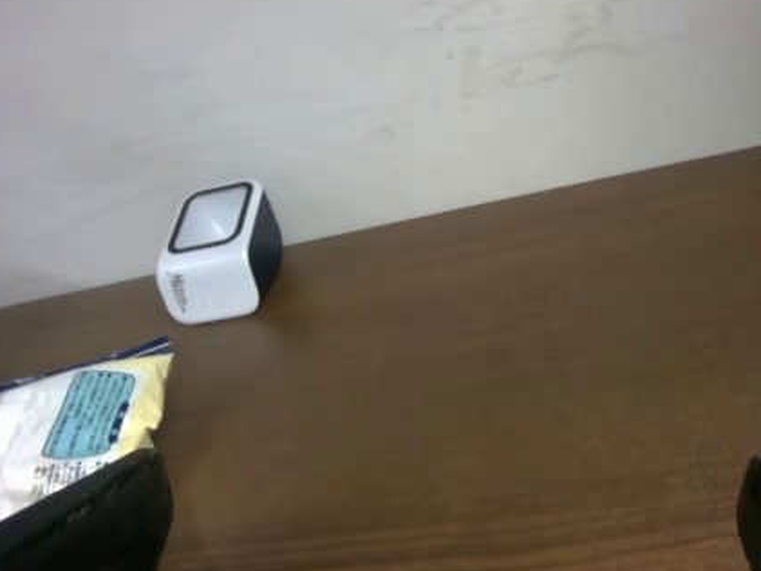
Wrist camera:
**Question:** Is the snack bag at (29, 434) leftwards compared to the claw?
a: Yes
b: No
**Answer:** a

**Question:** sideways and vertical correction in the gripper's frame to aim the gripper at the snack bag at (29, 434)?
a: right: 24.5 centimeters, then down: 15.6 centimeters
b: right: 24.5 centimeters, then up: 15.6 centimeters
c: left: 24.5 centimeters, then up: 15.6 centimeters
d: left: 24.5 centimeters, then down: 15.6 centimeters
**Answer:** d

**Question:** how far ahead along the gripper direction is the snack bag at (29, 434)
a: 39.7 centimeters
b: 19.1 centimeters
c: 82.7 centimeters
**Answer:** b

